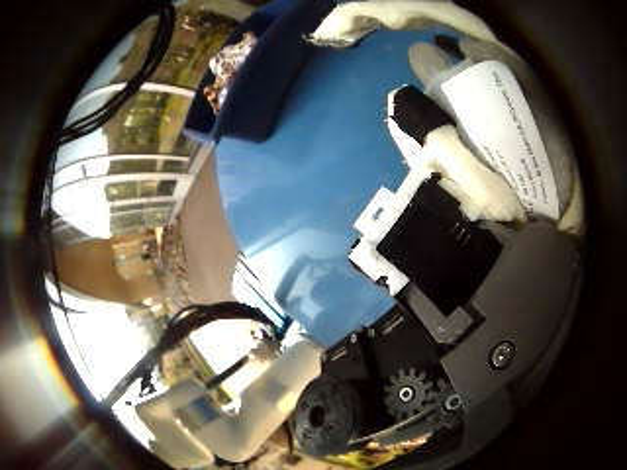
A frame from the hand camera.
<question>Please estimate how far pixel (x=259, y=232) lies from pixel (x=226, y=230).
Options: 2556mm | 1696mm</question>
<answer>1696mm</answer>
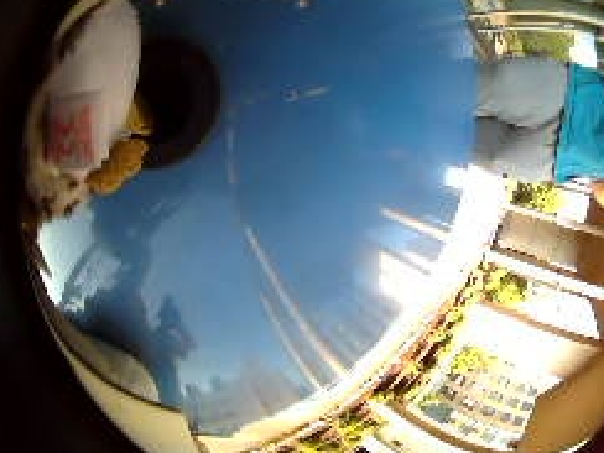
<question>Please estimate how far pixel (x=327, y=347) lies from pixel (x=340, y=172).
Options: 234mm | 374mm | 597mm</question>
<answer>234mm</answer>
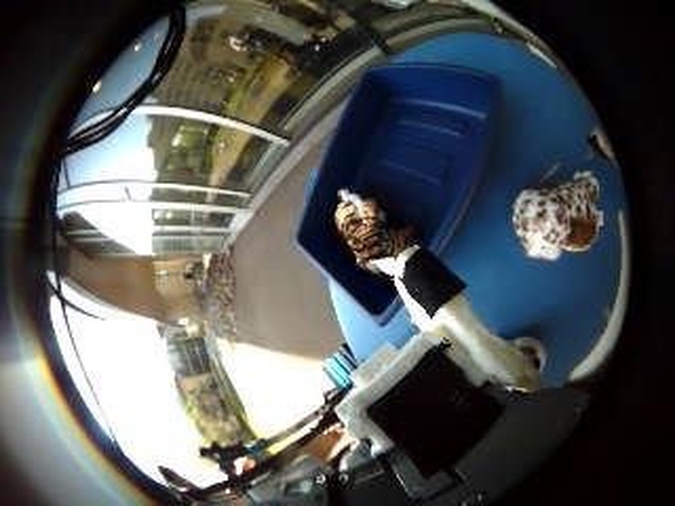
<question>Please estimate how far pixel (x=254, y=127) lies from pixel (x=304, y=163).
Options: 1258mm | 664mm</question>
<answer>664mm</answer>
